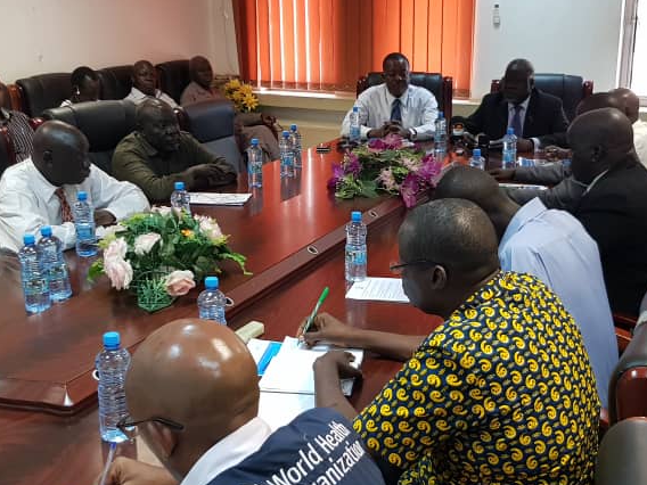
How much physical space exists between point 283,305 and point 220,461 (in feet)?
3.81

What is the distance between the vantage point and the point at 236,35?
6955 mm

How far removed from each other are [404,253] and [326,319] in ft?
1.67

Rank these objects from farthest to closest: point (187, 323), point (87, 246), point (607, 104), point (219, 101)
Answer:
point (219, 101), point (607, 104), point (87, 246), point (187, 323)

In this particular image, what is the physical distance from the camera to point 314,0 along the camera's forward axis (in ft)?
21.4

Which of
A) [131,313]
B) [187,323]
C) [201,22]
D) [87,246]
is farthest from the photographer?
[201,22]

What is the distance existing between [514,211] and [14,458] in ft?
4.78

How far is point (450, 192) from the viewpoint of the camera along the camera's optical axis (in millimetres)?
2264

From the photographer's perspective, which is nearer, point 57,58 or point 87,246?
point 87,246

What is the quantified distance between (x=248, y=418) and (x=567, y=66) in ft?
17.0

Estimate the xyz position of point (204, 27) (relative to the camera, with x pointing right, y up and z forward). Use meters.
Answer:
(-1.05, 1.90, 7.18)

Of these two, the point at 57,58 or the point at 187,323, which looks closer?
the point at 187,323

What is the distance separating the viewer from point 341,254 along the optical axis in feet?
8.80

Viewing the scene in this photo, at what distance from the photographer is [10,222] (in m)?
2.76

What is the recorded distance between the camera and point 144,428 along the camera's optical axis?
1.11 meters

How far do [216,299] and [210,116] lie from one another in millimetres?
2487

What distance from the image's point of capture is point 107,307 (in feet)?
7.02

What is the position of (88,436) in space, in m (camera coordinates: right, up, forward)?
(-0.45, -0.37, 1.55)

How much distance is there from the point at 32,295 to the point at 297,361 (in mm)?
789

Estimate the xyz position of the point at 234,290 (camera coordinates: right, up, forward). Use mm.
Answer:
(-247, -135, 2236)

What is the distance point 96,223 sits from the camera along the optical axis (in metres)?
3.02

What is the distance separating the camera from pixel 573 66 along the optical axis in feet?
18.7
